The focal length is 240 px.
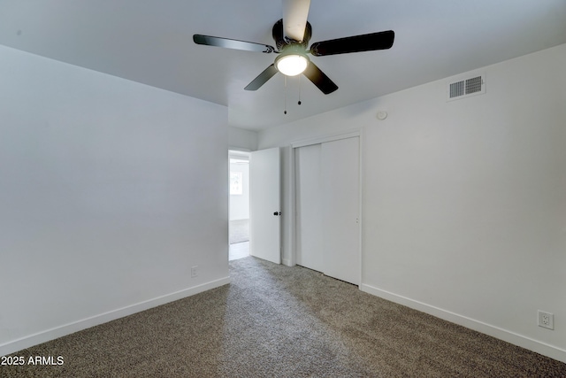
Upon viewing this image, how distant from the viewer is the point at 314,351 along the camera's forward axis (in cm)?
193

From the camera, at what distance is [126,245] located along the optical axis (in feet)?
8.10

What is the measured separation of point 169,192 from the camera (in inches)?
109

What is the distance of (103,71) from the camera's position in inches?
90.0

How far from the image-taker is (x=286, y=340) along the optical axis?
81.4 inches

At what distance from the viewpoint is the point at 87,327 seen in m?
2.22

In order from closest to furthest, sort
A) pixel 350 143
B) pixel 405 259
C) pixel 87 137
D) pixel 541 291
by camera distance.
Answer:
1. pixel 541 291
2. pixel 87 137
3. pixel 405 259
4. pixel 350 143

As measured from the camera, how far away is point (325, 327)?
7.38 feet

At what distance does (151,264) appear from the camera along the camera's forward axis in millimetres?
2637

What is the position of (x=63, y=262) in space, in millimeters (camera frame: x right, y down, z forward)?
(-1984, 663, 2123)

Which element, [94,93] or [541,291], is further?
[94,93]

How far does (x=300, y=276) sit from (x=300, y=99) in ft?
8.22

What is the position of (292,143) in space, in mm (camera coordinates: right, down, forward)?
(157, -762, 3973)

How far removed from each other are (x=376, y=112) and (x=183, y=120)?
7.83ft

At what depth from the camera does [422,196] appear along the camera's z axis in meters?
2.56

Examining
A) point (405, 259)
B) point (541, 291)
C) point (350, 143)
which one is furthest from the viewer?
point (350, 143)

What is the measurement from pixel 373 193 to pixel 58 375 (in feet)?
10.7

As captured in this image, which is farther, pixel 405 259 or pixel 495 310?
pixel 405 259

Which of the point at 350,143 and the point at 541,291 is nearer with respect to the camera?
the point at 541,291

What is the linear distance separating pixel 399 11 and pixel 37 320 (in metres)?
3.66

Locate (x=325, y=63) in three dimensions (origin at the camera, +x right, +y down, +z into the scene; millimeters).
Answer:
(383, -1121, 2100)

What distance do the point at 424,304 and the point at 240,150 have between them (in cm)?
357

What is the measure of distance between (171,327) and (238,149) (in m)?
2.96
